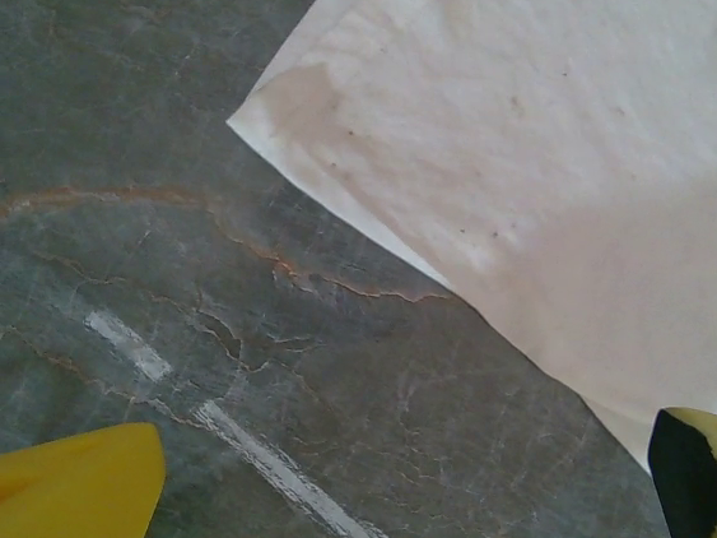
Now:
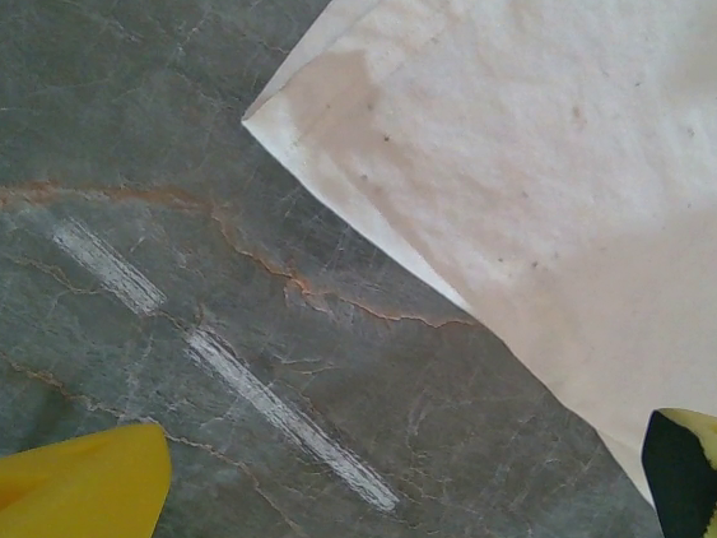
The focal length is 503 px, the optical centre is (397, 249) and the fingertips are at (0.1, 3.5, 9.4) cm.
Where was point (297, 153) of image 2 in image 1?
[273, 145]
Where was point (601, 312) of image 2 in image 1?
[567, 278]
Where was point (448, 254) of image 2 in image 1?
[415, 227]
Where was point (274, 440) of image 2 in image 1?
[272, 419]
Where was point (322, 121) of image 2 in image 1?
[294, 118]
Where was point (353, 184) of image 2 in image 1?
[324, 170]
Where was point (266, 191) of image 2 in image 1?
[252, 185]
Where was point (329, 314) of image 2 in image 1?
[314, 293]
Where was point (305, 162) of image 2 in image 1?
[281, 152]
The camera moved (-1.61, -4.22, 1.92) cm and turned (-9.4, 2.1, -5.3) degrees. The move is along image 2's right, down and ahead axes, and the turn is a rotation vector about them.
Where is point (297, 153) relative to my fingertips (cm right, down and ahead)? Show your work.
Match in image 1: (273, 145)
Lens distortion: small
With the camera's turn undone = (273, 145) rotated by (9.4, -2.1, 5.3) degrees = (261, 41)
Disparity in y = 41 − 153 = -112 px
Pixels from centre = 41 − 249 = -208 px
Depth = (focal length × move down − pixels from centre × move ahead) / disparity = (503 × (-4.22) − (-208) × 1.92) / (-112) = (-2122.66 − (-399.36)) / (-112) = -1723.3 / (-112) = 15.4 cm
Right of the camera = (x − centre x) × depth / focal length = (297 − 397) × 15.4 / 503 = -3.1 cm
Down from the camera = (y − centre y) × depth / focal length = (153 − 249) × 15.4 / 503 = -2.9 cm
From the fingertips = (right, down, depth) − fingertips = (-3.1, -2.9, 15.4) − (0.1, 3.5, 9.4) = (-3.2, -6.4, 6.0) cm
Between the fingers? no
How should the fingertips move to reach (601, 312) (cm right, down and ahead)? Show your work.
Match in image 1: (567, 278)
Lens distortion: small
With the camera's turn undone = (567, 278) rotated by (9.4, -2.1, 5.3) degrees = (547, 210)
Disparity in y = 210 − 312 = -102 px
Pixels from centre = 210 − 249 = -39 px
Depth = (focal length × move down − pixels from centre × move ahead) / disparity = (503 × (-4.22) − (-39) × 1.92) / (-102) = (-2122.66 − (-74.88)) / (-102) = -2047.78 / (-102) = 20.1 cm
Right of the camera = (x − centre x) × depth / focal length = (601 − 397) × 20.1 / 503 = 8.2 cm
Down from the camera = (y − centre y) × depth / focal length = (312 − 249) × 20.1 / 503 = 2.5 cm
From the fingertips = (right, down, depth) − fingertips = (8.2, 2.5, 20.1) − (0.1, 3.5, 9.4) = (8.1, -1.0, 10.7) cm
Between the fingers? no
